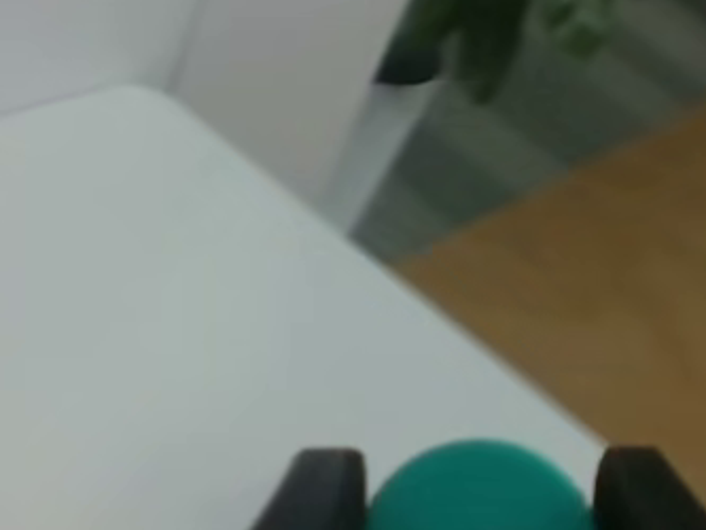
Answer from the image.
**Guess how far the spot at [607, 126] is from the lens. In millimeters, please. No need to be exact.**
3181 mm

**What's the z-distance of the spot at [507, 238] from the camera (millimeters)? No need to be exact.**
2478 mm

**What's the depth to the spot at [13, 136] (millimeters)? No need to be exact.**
767 mm

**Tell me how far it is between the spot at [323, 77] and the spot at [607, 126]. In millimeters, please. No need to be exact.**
2130 mm

